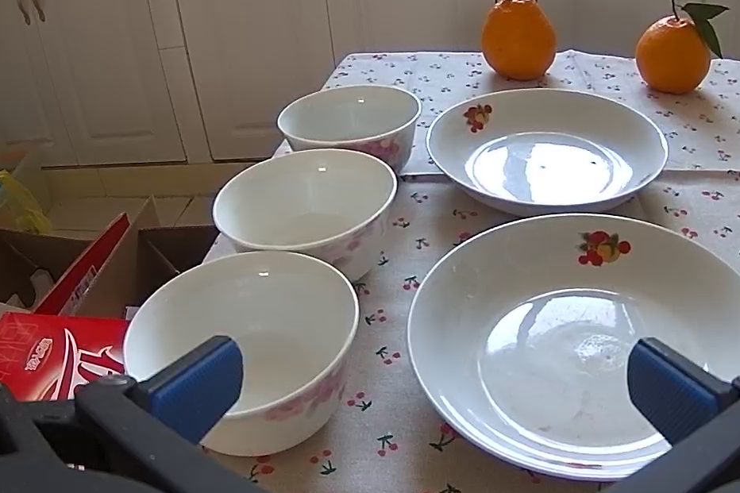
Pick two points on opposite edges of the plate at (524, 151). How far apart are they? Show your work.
Physical size: about 17.8 cm
Opposite edges: (429, 152), (667, 152)
Apparent size = 667 - 429 = 238 px
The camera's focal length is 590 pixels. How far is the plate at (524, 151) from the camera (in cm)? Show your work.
Distance from the camera = focal length * physical size / apparent size = 590 * 17.8 / 238 = 44.1 cm
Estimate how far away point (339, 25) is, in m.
1.273
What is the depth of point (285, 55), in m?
1.323
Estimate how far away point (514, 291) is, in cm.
32.6
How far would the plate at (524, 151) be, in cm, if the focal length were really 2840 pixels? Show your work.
Distance from the camera = focal length * physical size / apparent size = 2840 * 17.8 / 238 = 212.4 cm
